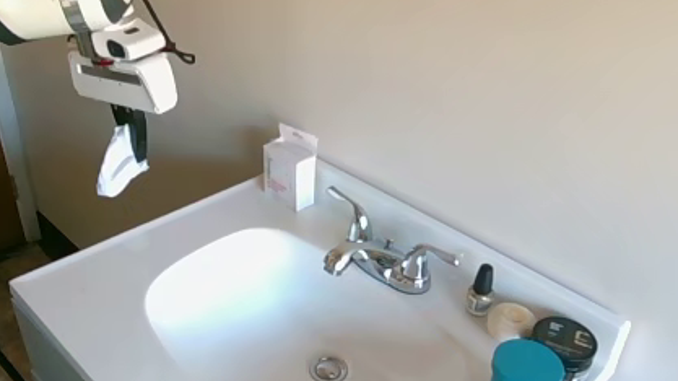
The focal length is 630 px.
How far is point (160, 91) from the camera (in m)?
0.863
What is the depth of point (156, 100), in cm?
86.2
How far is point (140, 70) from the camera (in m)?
0.842
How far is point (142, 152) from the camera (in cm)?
98.0
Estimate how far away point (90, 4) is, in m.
0.737
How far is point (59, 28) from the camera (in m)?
0.757
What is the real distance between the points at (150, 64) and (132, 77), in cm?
4.1
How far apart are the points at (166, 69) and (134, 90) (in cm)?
5.8
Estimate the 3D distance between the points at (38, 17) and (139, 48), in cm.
13.3
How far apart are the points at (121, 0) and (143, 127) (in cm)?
23.4
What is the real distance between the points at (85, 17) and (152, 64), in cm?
12.1
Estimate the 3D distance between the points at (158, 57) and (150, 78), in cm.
3.6
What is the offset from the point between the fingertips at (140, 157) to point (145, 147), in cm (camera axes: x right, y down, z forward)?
1.1, -1.4, -1.1
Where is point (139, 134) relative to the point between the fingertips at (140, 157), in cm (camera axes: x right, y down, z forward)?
0.6, -3.1, -3.4
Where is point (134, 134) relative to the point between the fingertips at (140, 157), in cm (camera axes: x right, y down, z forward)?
0.1, -3.0, -4.0
